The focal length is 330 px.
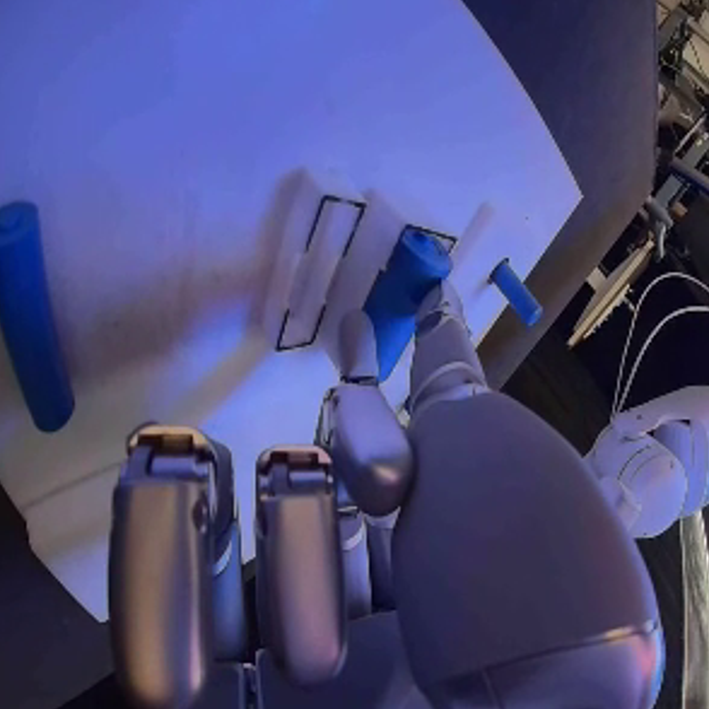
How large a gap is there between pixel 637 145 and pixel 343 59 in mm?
375

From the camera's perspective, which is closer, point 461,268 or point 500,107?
point 500,107

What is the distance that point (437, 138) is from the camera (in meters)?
0.122

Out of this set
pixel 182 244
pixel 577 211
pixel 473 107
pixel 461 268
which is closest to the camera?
pixel 182 244

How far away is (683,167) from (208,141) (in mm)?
717

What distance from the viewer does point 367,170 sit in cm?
11.6

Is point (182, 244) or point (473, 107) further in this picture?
point (473, 107)

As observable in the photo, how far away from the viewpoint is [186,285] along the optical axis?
10.2cm

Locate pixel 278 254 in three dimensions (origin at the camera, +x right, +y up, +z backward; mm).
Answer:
(-28, 29, -117)

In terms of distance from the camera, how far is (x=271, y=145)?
90mm

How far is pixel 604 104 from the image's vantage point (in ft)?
0.551

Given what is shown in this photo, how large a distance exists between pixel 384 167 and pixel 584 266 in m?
0.505

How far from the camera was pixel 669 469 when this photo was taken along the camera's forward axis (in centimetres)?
19.0

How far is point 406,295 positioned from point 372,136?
5.0 cm

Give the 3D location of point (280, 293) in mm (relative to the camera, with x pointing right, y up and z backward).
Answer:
(-27, 18, -121)

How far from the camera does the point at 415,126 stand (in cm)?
11.3

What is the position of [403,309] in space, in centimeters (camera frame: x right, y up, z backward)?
(1.9, 1.4, -13.0)

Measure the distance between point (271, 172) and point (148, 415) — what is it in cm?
8.9

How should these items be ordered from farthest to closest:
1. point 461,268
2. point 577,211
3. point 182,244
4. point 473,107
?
point 577,211
point 461,268
point 473,107
point 182,244

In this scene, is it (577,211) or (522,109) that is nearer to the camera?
(522,109)

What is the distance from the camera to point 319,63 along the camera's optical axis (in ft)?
0.268

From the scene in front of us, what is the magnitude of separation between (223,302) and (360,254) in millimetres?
52

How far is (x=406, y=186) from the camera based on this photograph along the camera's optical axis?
0.131 m
